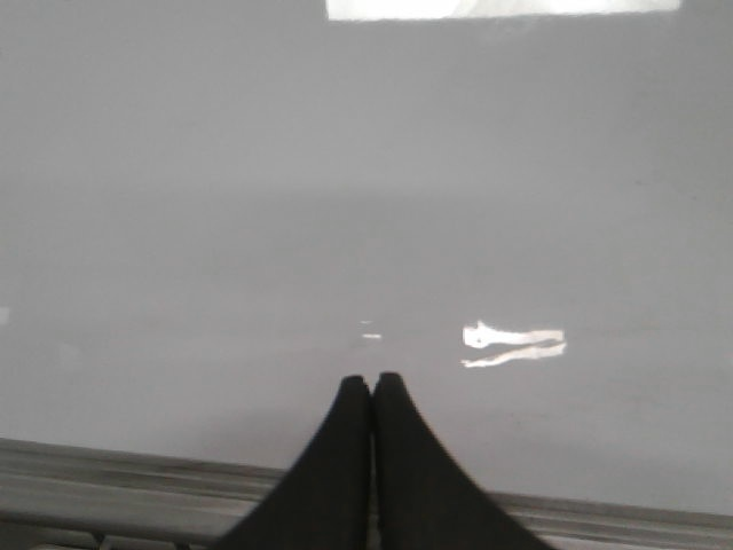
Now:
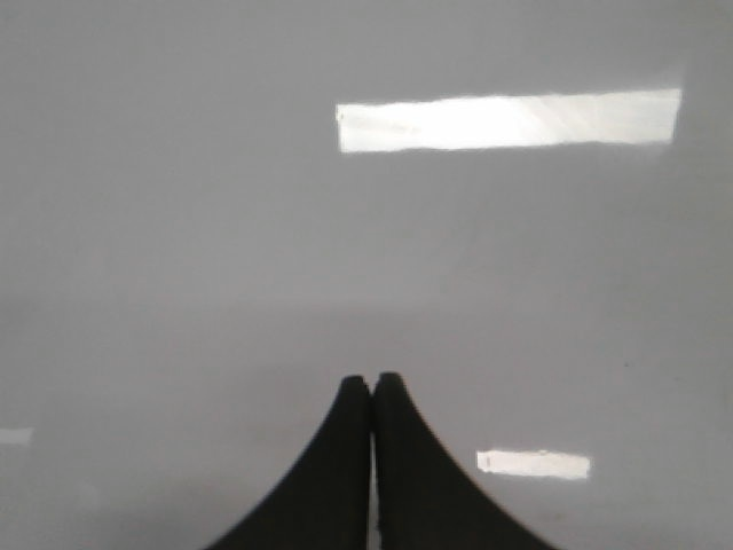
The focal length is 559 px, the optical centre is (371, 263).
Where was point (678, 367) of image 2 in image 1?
[701, 187]
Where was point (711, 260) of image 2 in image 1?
out of view
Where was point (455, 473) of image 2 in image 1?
on the gripper
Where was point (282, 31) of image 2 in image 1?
out of view
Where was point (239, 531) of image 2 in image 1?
on the gripper
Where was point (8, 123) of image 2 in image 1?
out of view
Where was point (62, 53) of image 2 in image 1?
out of view
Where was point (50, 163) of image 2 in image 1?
out of view
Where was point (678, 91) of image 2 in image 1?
out of view
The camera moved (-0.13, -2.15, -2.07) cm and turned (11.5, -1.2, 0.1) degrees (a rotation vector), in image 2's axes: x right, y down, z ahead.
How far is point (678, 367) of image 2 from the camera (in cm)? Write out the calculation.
Same point in image 1: (701, 187)
Lens distortion: small
Corrected for the turn = (701, 187) rotated by (-11.5, 1.2, -0.1) degrees = (715, 299)
Disparity in y = 299 - 367 = -68 px
Pixels from centre = 299 - 263 = 36 px
Depth = (focal length * move down - pixels from centre * move ahead) / disparity = (559 * (-2.15) - 36 * (-2.07)) / (-68) = (-1201.85 - (-74.52)) / (-68) = -1127.33 / (-68) = 16.6 cm
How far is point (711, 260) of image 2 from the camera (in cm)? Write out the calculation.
Same point in image 1: out of view, so can't triangulate
Estimated depth: about 17.8 cm
